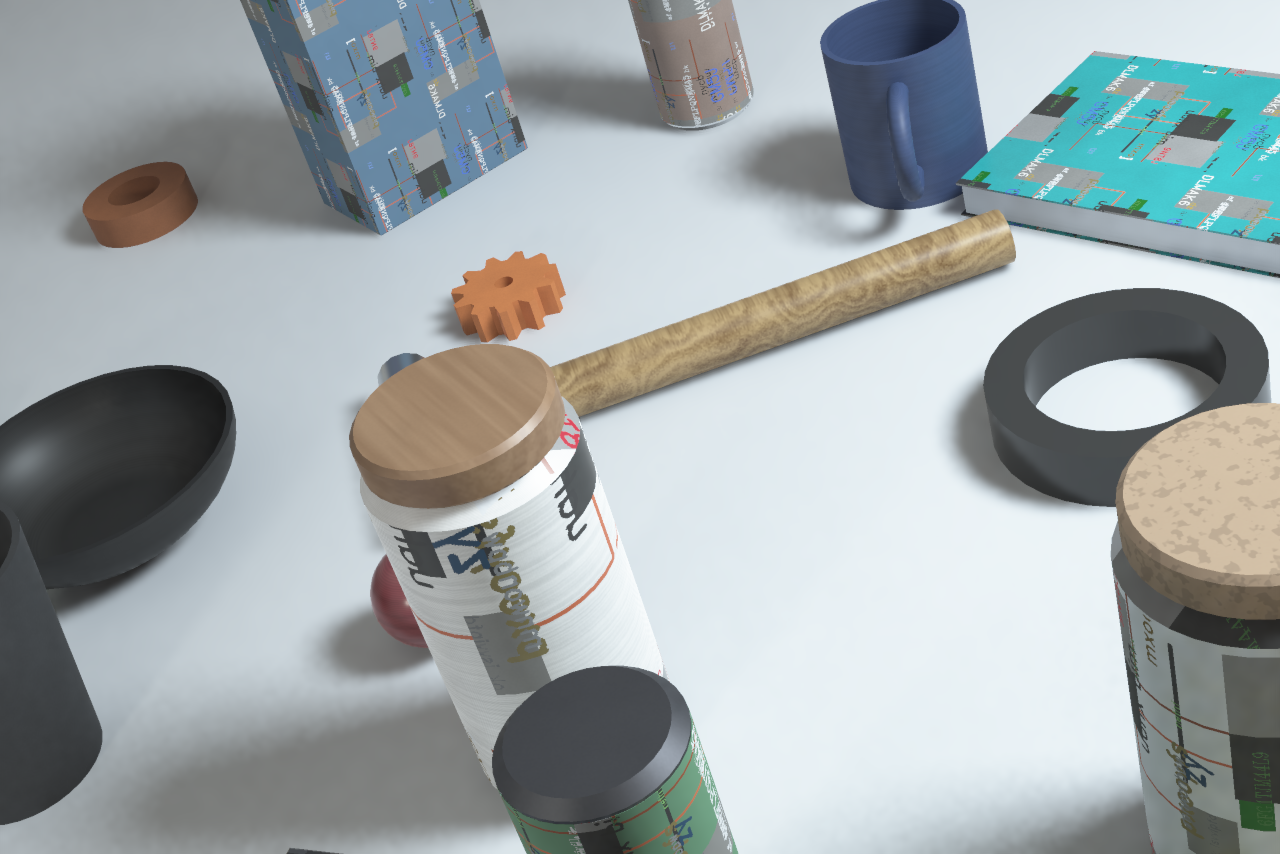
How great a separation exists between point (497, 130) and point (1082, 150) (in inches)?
12.98

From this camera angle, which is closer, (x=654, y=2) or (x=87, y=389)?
(x=87, y=389)

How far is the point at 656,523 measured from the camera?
743mm

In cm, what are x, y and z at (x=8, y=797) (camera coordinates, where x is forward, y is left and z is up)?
(69.0, 23.7, -13.9)

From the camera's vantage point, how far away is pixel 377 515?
566 millimetres

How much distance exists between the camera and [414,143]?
986 millimetres

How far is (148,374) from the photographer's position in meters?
0.87

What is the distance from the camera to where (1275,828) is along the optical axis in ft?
1.59

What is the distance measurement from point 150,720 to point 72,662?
4.2cm

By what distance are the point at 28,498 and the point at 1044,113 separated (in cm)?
51.3

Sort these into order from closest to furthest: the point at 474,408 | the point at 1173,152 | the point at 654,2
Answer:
the point at 474,408 < the point at 1173,152 < the point at 654,2

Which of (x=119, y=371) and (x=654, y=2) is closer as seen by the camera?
(x=119, y=371)

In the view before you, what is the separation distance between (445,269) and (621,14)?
277 mm

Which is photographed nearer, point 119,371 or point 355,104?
point 119,371

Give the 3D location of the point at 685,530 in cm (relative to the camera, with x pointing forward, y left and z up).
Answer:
(73.5, -1.8, -4.1)

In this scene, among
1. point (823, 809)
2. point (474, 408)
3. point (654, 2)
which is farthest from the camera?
point (654, 2)

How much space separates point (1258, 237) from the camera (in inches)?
29.99

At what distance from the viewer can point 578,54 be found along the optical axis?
111.3 centimetres

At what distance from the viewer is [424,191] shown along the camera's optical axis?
1.00m

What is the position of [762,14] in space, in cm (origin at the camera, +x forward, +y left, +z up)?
(109.2, -7.3, 24.5)

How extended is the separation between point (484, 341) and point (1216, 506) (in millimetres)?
480

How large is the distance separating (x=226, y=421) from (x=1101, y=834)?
0.42 metres

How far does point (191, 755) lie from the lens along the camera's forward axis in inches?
27.73
